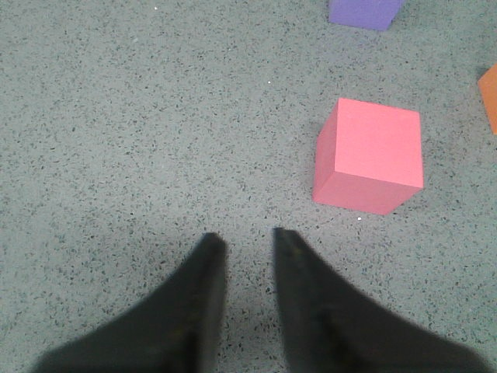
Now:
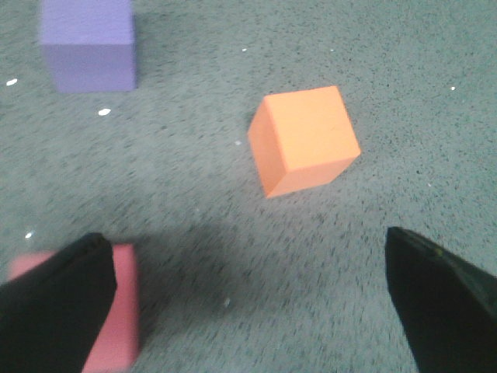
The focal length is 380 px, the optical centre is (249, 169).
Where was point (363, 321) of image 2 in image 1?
out of view
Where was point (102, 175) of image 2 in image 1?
[359, 84]
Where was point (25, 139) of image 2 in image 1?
[306, 48]
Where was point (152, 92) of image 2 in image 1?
[398, 35]
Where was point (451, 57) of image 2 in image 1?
out of view
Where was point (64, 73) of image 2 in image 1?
[349, 2]
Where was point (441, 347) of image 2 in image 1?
on the gripper
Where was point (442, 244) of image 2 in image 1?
out of view
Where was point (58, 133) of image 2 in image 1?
[328, 49]
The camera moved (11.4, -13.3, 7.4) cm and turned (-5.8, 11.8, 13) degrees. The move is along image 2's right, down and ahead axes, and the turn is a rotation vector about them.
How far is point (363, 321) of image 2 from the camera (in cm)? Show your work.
In image 1: out of view, so can't triangulate
Estimated depth: about 28.7 cm
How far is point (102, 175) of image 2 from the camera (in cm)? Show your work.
In image 1: (359, 84)
Lens distortion: small
With the camera's turn undone = (359, 84) rotated by (5.8, -11.8, -13) degrees = (255, 32)
Shift in x = 255 - 102 = 153 px
Pixels from centre = 255 - 249 = 6 px
Depth = (focal length * move right - pixels from centre * move ahead) / shift = (380 * 11.4 - 6 * 7.4) / 153 = (4332 - 44.4) / 153 = 4287.6 / 153 = 28.0 cm
